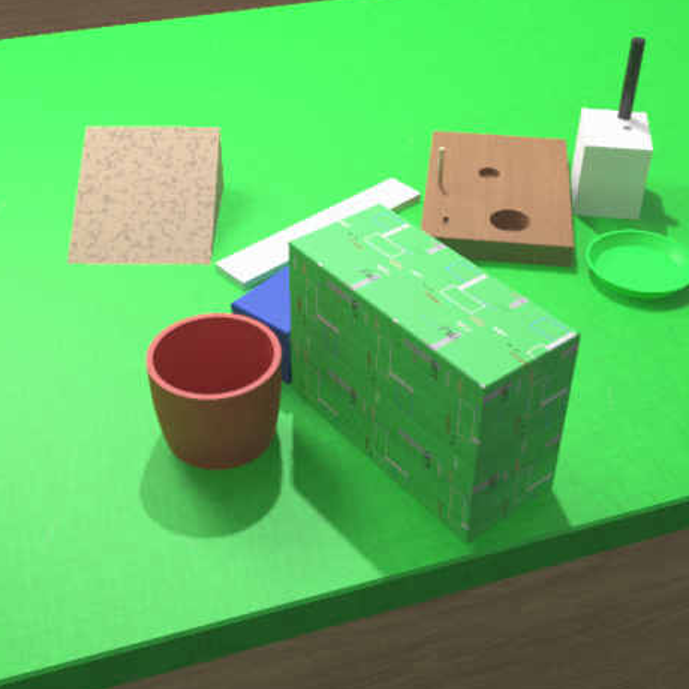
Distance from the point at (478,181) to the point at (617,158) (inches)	4.3
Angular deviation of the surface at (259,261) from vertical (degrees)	90
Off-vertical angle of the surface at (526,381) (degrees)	0
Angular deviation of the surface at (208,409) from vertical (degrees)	1
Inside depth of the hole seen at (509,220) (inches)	0.6
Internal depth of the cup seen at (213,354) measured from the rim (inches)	2.3
